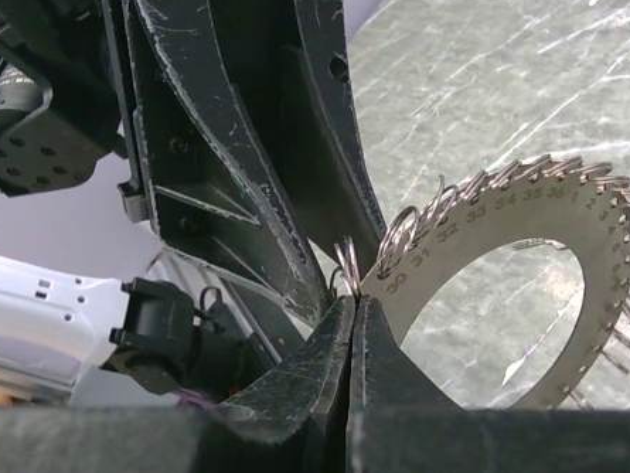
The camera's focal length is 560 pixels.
Q: Check: the surface at (258, 70) nearer than 8 cm to camera?
A: No.
Q: Check: the surface at (455, 54) nearer than 80 cm to camera?
A: Yes.
Q: Check: the surface at (143, 283) nearer than 100 cm to camera?
A: Yes.
Q: Check: the surface at (370, 380) nearer than 20 cm to camera?
A: Yes.
